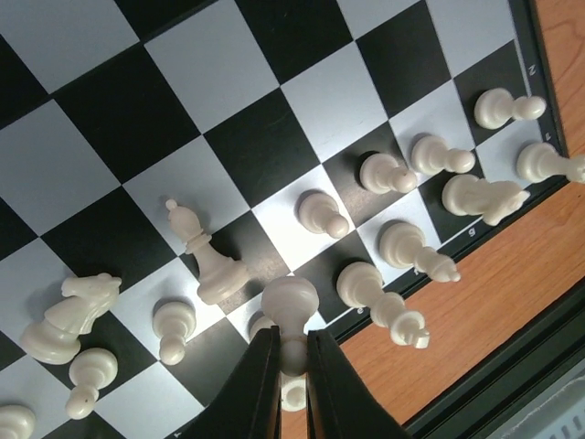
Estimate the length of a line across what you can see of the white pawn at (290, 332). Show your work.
True size ≈ 2.4 cm
Endpoints: (290, 276), (290, 375)
Size in pixels = 375 − 276 = 99 px
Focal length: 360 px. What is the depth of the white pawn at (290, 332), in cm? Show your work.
Depth = focal length × true size / size in pixels = 360 × 2.4 / 99 = 8.7 cm
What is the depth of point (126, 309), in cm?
13.1
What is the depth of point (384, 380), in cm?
19.9
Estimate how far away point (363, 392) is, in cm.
6.1
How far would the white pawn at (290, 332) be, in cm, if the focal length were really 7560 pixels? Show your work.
Depth = focal length × true size / size in pixels = 7560 × 2.4 / 99 = 183.3 cm
